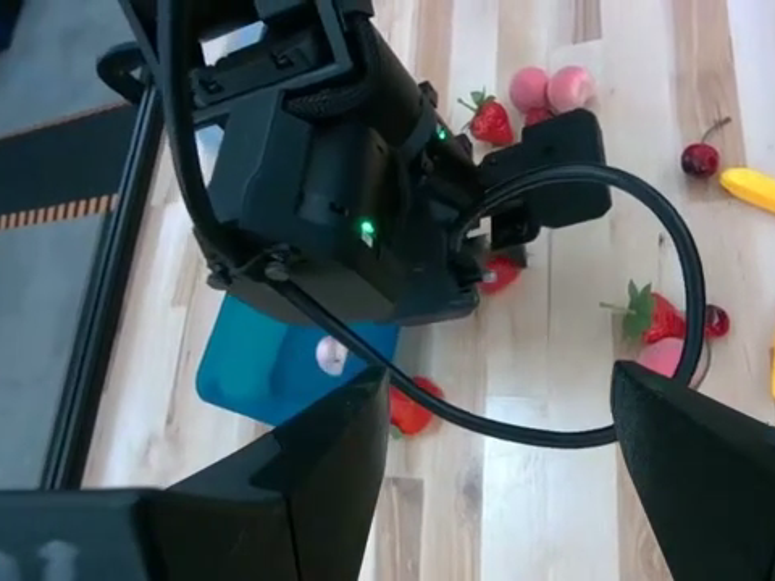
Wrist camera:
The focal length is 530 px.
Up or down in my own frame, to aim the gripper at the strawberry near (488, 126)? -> Up
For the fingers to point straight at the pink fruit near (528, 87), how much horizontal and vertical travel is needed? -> 1.9 inches right; 2.7 inches up
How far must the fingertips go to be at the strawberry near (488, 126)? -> ~13.0 inches
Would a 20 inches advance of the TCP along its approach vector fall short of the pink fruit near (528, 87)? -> No
